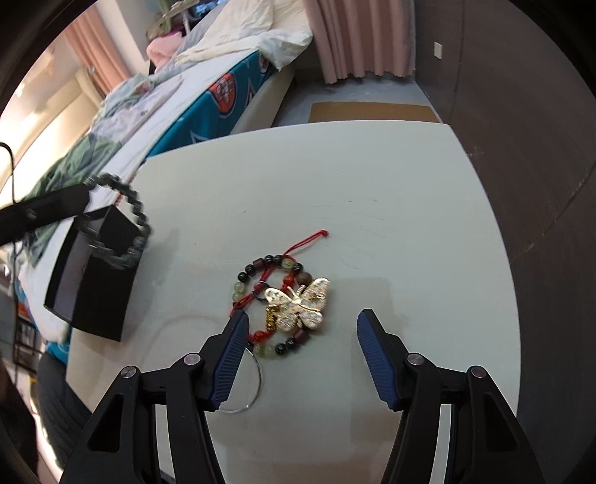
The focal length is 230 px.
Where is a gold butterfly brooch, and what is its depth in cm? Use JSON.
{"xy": [286, 313], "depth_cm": 13.8}
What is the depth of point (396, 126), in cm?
20.7
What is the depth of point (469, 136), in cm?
63.6
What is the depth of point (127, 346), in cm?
15.1
